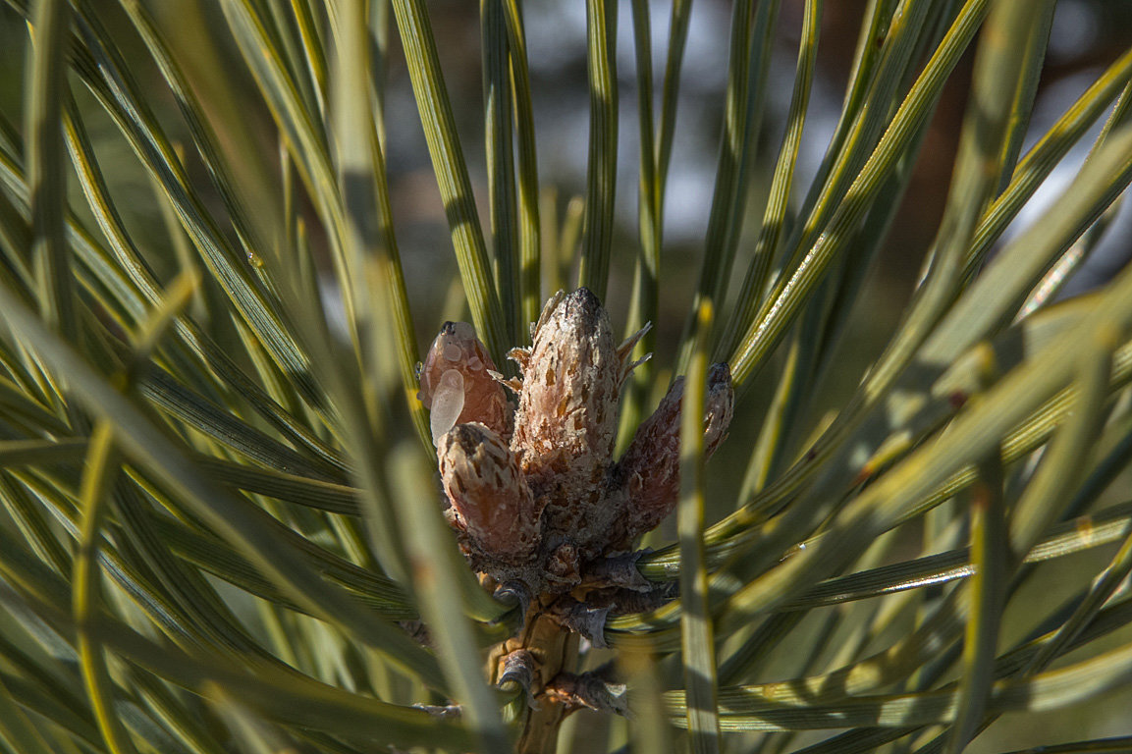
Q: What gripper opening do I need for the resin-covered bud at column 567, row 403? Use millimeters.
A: approximately 5 mm
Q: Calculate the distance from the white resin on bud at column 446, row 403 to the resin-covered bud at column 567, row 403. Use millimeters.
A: approximately 6 mm
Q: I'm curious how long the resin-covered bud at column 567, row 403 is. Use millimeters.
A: approximately 12 mm
